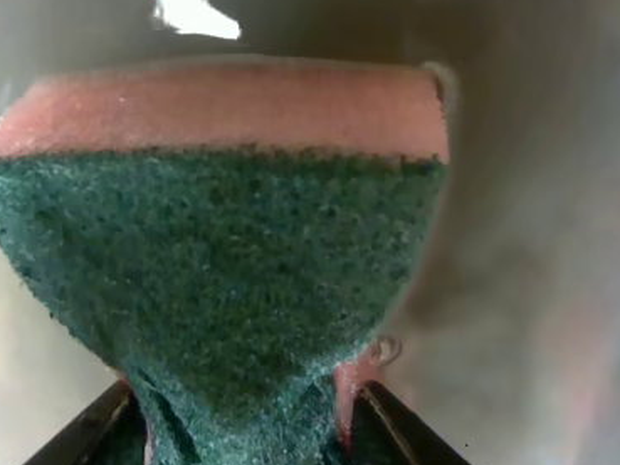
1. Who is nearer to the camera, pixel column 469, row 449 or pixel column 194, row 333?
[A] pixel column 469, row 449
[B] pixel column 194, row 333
B
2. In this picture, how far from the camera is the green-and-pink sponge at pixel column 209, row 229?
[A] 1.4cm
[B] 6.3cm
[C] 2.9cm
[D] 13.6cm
B
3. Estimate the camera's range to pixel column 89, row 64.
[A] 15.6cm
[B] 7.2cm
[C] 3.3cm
B
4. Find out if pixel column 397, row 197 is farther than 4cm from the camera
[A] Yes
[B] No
A
